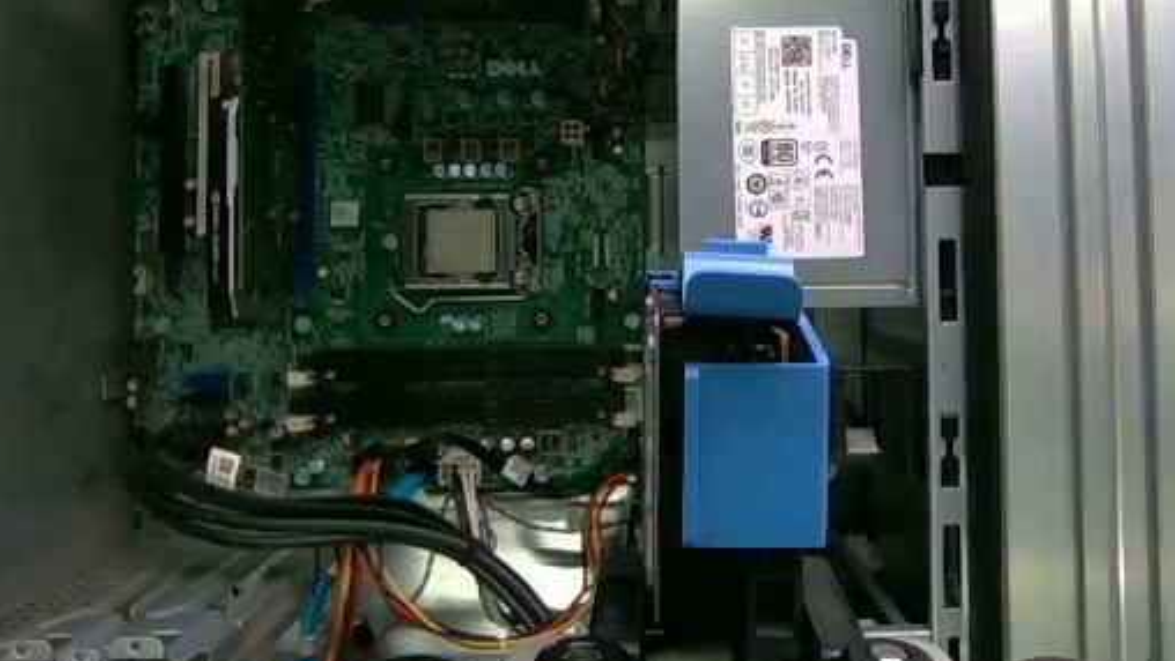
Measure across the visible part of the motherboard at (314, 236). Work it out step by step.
Real span ≈ 24.2 cm
Opposite edges: (135, 231), (643, 247)
Apparent span = √((643 - 135)² + (247 - 231)²) = 508 px
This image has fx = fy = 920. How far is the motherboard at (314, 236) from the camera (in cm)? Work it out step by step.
Distance = focal length · real span / apparent span = 920 · 24.2 / 508 = 43.8 cm
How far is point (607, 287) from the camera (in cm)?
44.0
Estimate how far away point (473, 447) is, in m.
0.41
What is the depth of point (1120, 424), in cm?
46.8
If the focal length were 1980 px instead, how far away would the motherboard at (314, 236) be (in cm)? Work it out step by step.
Distance = focal length · real span / apparent span = 1980 · 24.2 / 508 = 94.3 cm
